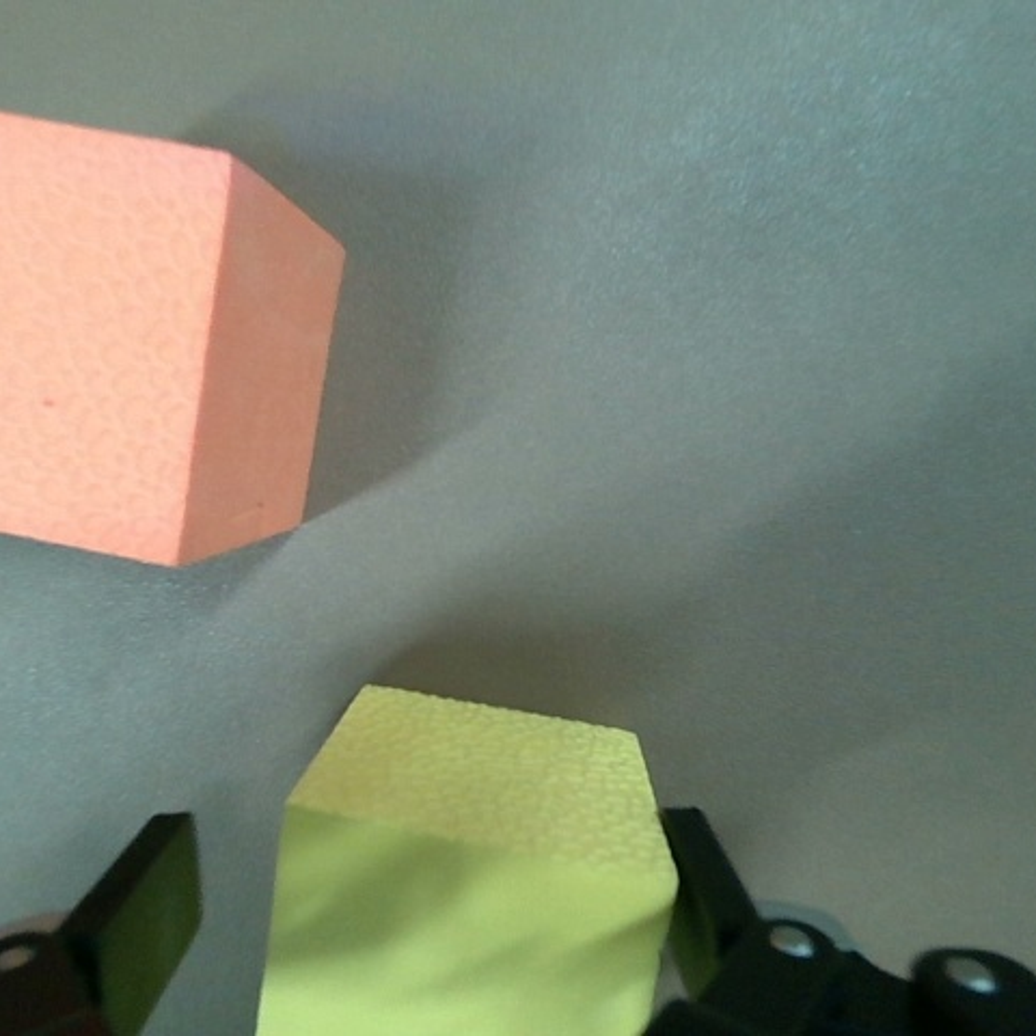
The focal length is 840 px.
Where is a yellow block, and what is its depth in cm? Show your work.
Pixel: (478, 879)
Edge pixels: (279, 856), (671, 905)
Size in pixels = √((671 − 279)² + (905 − 856)²) = 395 px
Actual size ≈ 5.8 cm
Depth = focal length × actual size ÷ size in pixels = 840 × 5.8 ÷ 395 = 12.3 cm
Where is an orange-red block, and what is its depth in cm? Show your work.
Pixel: (72, 322)
Edge pixels: (23, 534), (96, 131)
Size in pixels = √((96 − 23)² + (534 − 131)²) = 410 px
Actual size ≈ 5.6 cm
Depth = focal length × actual size ÷ size in pixels = 840 × 5.6 ÷ 410 = 11.5 cm
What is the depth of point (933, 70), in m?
0.162
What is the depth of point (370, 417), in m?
0.176
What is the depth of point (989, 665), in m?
0.173
